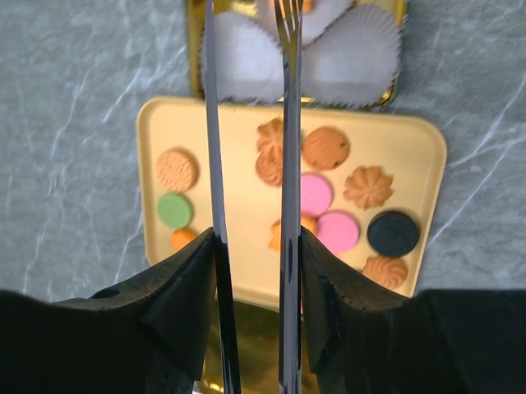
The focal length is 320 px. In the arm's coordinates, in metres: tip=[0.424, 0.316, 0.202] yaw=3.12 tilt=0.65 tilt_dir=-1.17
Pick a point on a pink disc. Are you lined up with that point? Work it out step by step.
Pink disc: at (316, 190)
Going straight down, the gripper lands at: (318, 164)
Gap right in the picture ≈ -0.001 m
Gap up in the picture ≈ -0.026 m
Picture right, in the arm's axes = (cos(yaw), sin(yaw)) = (cos(3.12), sin(3.12)) = (-1.000, 0.022)
Picture up, in the arm's axes = (-sin(yaw), cos(yaw)) = (-0.022, -1.000)
Move = gap right × picture right + gap up × picture up = -0.001 × (-1.000, 0.022) + (-0.026) × (-0.022, -1.000) = (0.002, 0.026) m
Target = tip + move = (0.424, 0.316) + (0.002, 0.026) = (0.426, 0.342) m
Length of the move = √(0.002² + 0.026²) = 0.026 m
Lined up (within 0.02 m)? 0.026 ≥ 0.02, so no
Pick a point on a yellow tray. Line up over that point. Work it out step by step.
Yellow tray: at (406, 145)
Going straight down, the gripper lands at: (318, 164)
Gap right in the picture ≈ 0.077 m
Gap up in the picture ≈ 0.021 m
Picture right, in the arm's axes = (cos(yaw), sin(yaw)) = (cos(3.12), sin(3.12)) = (-1.000, 0.022)
Picture up, in the arm's axes = (-sin(yaw), cos(yaw)) = (-0.022, -1.000)
Move = gap right × picture right + gap up × picture up = 0.077 × (-1.000, 0.022) + 0.021 × (-0.022, -1.000) = (-0.077, -0.019) m
Target = tip + move = (0.424, 0.316) + (-0.077, -0.019) = (0.347, 0.297) m
Length of the move = √((-0.077)² + (-0.019)²) = 0.079 m
Lined up to begin with (within 0.02 m)? 0.079 ≥ 0.02, so no
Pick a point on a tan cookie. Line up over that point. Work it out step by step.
Tan cookie: at (325, 148)
Going straight down, the gripper lands at: (318, 164)
Gap right in the picture ≈ 0.006 m
Gap up in the picture ≈ 0.016 m
Picture right, in the arm's axes = (cos(yaw), sin(yaw)) = (cos(3.12), sin(3.12)) = (-1.000, 0.022)
Picture up, in the arm's axes = (-sin(yaw), cos(yaw)) = (-0.022, -1.000)
Move = gap right × picture right + gap up × picture up = 0.006 × (-1.000, 0.022) + 0.016 × (-0.022, -1.000) = (-0.006, -0.016) m
Target = tip + move = (0.424, 0.316) + (-0.006, -0.016) = (0.418, 0.300) m
Length of the move = √((-0.006)² + (-0.016)²) = 0.017 m
Lined up to begin with (within 0.02 m)? 0.017 < 0.02, so yes
